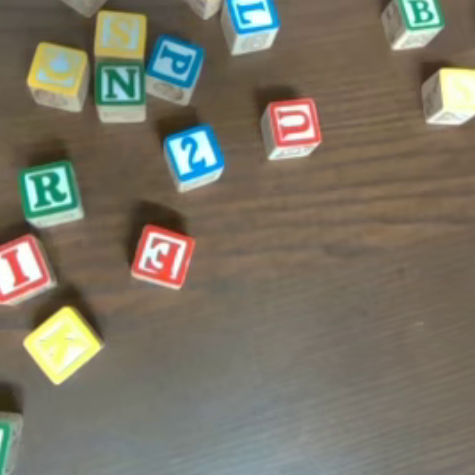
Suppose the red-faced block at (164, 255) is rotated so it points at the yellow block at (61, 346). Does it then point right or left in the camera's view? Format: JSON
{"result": "left"}
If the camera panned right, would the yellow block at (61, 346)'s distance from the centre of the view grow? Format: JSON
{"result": "yes"}
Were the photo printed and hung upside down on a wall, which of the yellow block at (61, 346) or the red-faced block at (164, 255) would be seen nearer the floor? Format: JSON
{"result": "the red-faced block"}
